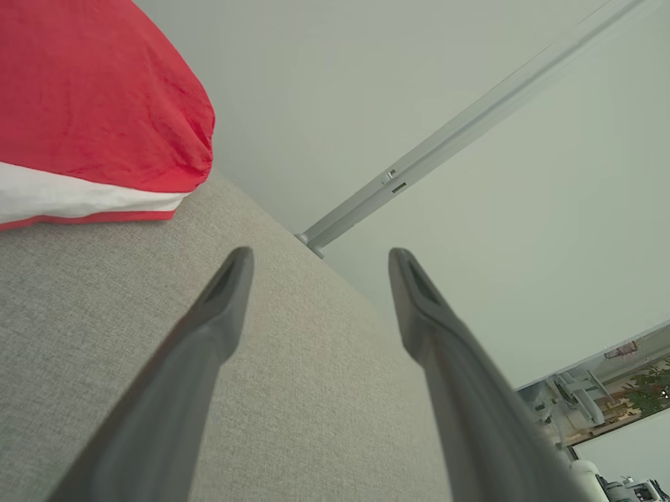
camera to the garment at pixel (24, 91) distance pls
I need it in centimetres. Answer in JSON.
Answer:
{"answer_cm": 15.1}
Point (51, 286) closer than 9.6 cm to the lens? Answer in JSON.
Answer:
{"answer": false}
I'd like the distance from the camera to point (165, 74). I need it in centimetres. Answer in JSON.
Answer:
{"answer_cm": 22.8}
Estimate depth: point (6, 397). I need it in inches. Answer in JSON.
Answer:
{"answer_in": 5.5}
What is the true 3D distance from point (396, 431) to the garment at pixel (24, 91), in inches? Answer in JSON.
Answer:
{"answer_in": 16.7}
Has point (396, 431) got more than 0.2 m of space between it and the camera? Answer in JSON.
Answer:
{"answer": true}
